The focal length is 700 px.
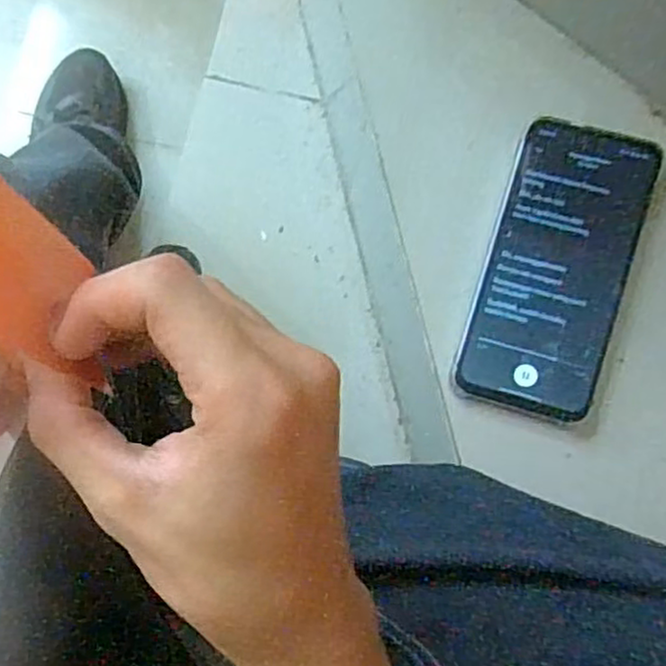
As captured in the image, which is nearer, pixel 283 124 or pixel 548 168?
pixel 548 168

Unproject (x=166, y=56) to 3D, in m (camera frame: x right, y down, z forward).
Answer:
(-0.194, -0.311, 0.814)

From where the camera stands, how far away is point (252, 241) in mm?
575

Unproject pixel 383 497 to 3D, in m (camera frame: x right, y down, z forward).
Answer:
(0.027, 0.095, 0.400)

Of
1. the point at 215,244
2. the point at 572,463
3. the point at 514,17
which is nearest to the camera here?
the point at 572,463

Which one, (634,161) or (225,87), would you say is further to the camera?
(225,87)

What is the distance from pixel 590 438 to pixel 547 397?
0.035 m

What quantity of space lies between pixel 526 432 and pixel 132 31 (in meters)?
0.658

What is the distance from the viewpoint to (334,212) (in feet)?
1.934

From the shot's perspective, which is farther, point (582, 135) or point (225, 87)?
point (225, 87)

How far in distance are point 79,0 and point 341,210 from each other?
0.457 meters

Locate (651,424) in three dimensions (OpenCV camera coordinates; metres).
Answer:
(0.176, 0.054, 0.426)

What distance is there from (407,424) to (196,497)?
406 mm

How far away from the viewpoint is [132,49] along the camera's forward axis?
81.3 centimetres

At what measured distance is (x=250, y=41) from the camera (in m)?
0.613

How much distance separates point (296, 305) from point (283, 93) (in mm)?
181

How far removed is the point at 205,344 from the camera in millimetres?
158

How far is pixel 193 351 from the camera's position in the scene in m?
0.159

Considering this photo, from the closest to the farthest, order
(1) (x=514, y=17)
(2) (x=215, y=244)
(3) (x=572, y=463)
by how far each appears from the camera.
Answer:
(3) (x=572, y=463), (1) (x=514, y=17), (2) (x=215, y=244)

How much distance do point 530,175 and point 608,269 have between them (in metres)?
0.069

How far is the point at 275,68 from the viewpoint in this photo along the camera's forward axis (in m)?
0.609

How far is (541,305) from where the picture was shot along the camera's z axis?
41.9 centimetres

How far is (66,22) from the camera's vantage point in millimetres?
808
